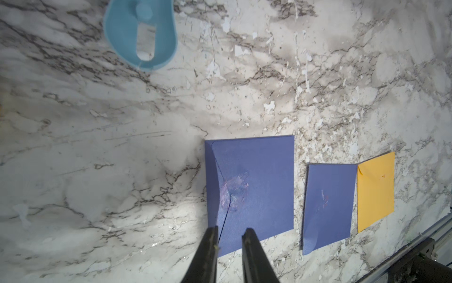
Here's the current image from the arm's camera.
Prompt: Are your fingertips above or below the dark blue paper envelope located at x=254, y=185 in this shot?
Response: Below.

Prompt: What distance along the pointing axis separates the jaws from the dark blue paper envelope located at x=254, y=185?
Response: Approximately 71 mm.

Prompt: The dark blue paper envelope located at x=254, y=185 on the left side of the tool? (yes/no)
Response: No

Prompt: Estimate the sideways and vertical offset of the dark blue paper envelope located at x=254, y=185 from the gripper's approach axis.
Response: 28 mm to the right, 26 mm down.

